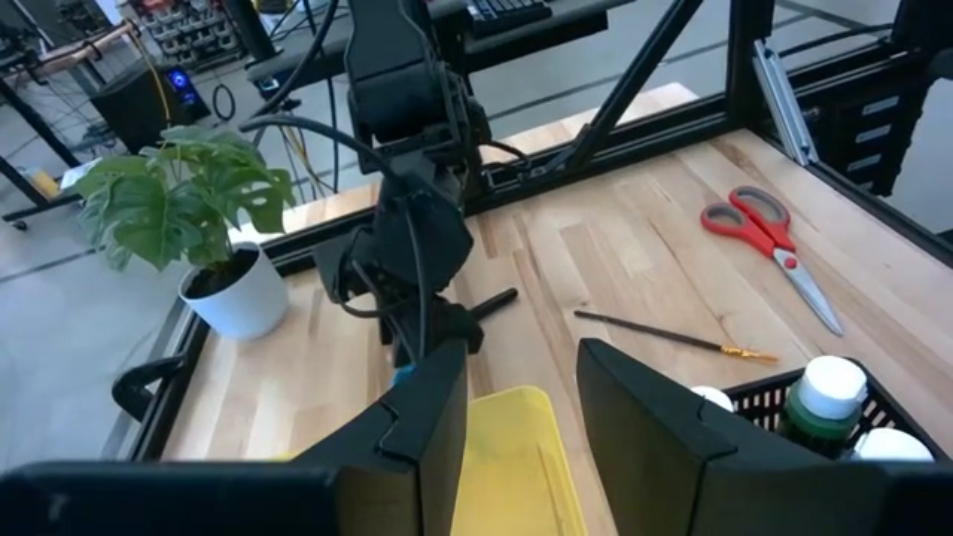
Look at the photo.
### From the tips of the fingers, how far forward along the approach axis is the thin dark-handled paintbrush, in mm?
Roughly 239 mm

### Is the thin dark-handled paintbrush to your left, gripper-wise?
No

